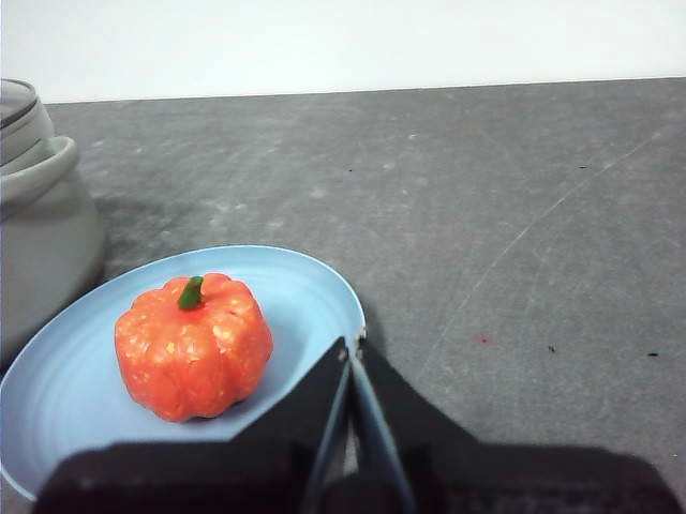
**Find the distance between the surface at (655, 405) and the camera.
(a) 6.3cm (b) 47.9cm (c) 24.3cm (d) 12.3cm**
c

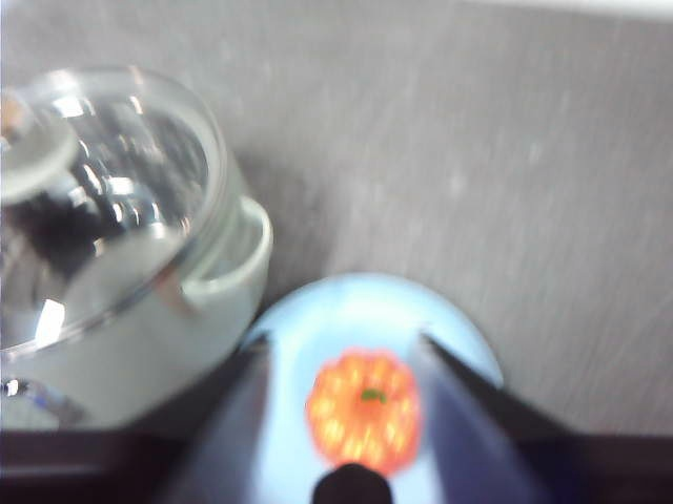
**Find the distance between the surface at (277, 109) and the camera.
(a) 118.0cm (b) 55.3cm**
b

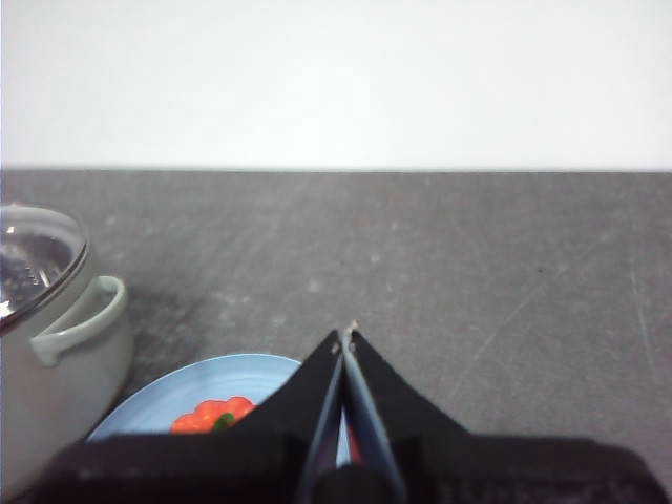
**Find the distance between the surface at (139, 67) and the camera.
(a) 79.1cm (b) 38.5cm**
a

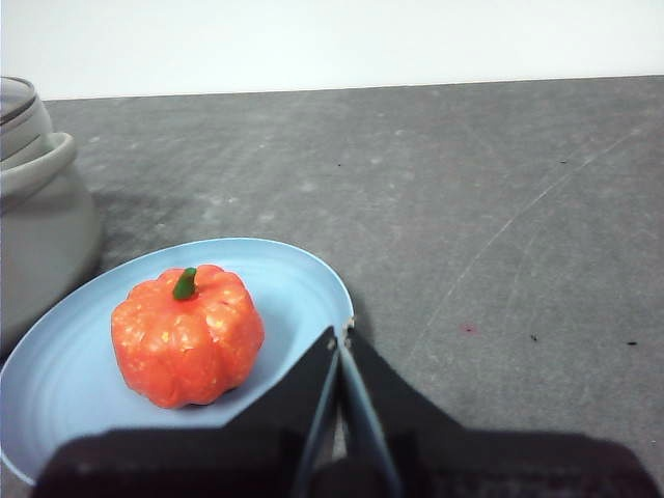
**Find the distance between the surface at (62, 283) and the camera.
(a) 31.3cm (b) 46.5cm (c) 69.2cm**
a

